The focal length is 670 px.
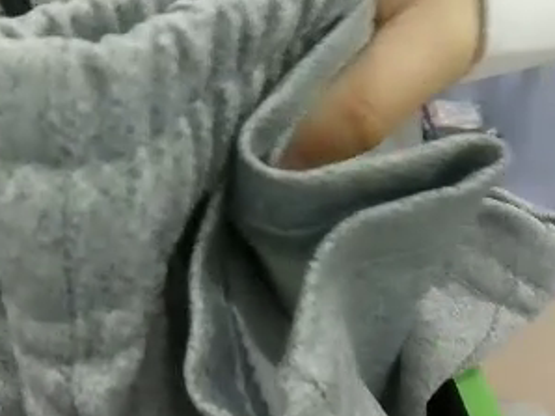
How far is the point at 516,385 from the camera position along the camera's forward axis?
2.095 ft

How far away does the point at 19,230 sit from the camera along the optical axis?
0.078 m

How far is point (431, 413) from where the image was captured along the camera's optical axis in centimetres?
11.1

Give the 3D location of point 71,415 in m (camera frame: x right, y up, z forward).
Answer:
(-0.028, -0.029, 0.088)

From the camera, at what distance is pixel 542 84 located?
347.2 centimetres

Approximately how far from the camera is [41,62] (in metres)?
0.071

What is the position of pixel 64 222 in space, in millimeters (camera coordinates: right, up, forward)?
(-25, -2, 78)

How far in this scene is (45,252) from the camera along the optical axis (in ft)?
0.260

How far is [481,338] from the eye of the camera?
10.9cm

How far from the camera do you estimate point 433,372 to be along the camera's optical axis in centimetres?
10.7

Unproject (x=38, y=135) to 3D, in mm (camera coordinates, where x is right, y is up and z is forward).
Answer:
(-28, 8, 75)

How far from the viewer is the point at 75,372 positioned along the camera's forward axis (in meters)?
0.086
